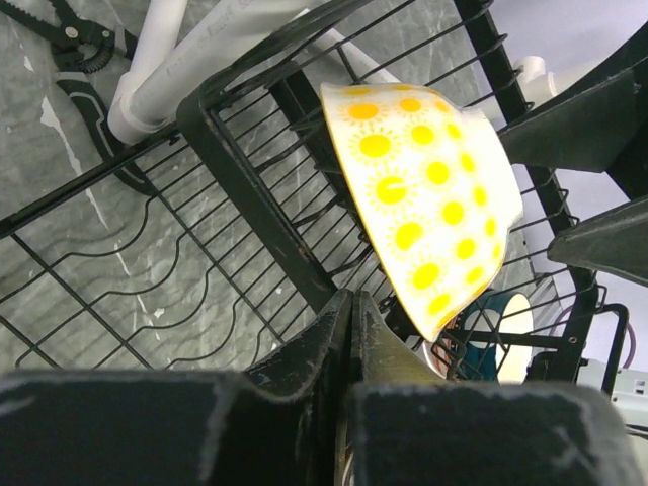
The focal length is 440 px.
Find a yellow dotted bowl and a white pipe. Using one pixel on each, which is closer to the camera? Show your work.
Yellow dotted bowl: pixel (424, 164), depth: about 14.1 cm
White pipe: pixel (242, 20), depth: about 19.8 cm
Depths: 14.1 < 19.8
Answer: yellow dotted bowl
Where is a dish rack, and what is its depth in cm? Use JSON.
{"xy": [177, 280], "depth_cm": 36.1}
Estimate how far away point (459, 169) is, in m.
0.145
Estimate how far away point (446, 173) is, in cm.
14.2
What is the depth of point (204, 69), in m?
0.233
